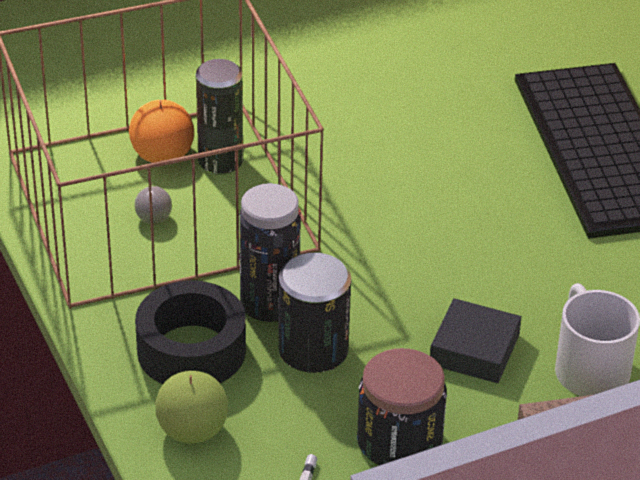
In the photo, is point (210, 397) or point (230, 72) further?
point (230, 72)

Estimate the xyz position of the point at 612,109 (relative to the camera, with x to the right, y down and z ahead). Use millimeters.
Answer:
(352, -157, 2411)

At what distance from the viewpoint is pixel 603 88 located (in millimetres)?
2442

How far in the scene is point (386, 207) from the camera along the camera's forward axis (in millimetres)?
2293

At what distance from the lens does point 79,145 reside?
7.768 ft

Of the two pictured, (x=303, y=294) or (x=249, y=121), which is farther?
(x=249, y=121)

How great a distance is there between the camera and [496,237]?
2258 mm

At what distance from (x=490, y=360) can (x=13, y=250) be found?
1.812ft

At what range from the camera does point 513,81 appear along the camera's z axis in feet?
8.129

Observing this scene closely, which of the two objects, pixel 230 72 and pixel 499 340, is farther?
pixel 230 72

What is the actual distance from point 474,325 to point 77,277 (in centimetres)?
44.0

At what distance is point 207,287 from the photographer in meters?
2.116

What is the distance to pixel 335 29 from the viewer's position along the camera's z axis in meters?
2.554

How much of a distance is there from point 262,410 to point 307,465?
0.096 meters

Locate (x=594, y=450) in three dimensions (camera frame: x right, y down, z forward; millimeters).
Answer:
(182, 140, 1331)

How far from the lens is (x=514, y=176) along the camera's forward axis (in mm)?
2339

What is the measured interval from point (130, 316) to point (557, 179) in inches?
21.17
